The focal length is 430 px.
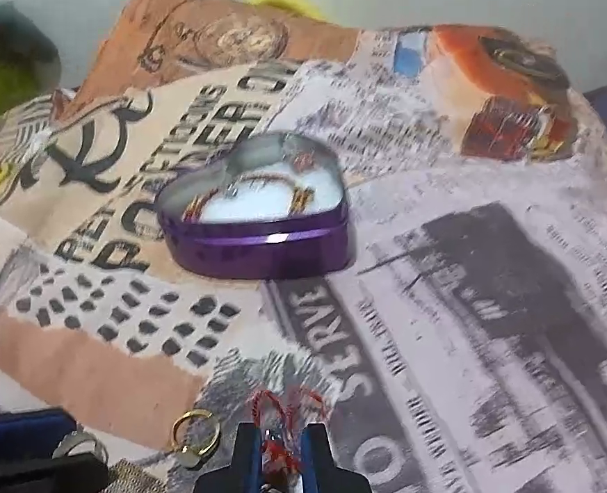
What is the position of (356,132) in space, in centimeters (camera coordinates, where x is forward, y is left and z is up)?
(30.2, -3.8, 8.3)

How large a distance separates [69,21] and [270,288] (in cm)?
170.5

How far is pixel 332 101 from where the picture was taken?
0.34 metres

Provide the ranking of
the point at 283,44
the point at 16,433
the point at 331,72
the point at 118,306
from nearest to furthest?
1. the point at 16,433
2. the point at 118,306
3. the point at 331,72
4. the point at 283,44

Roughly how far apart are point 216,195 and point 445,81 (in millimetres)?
412

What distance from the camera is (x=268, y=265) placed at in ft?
0.66

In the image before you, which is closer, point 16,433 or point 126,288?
point 16,433

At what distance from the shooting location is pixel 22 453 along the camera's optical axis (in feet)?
0.40

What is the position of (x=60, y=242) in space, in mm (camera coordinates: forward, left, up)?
(237, 150, 8)

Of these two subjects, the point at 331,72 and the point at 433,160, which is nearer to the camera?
the point at 433,160

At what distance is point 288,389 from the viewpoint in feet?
0.49

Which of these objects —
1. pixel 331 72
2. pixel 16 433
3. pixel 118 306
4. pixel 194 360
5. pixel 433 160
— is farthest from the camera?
pixel 331 72

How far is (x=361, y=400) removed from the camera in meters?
0.14

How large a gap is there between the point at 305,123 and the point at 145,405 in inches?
8.90

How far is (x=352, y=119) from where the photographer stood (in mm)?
317

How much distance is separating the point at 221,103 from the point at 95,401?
10.45 inches

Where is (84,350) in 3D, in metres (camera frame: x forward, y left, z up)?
(0.172, 0.099, -0.044)

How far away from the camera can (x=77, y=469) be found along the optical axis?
0.369 feet

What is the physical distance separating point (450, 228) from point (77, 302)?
0.20m

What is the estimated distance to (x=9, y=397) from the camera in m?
0.14

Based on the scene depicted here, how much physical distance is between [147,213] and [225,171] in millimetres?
57

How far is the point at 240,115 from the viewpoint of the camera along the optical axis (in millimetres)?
329
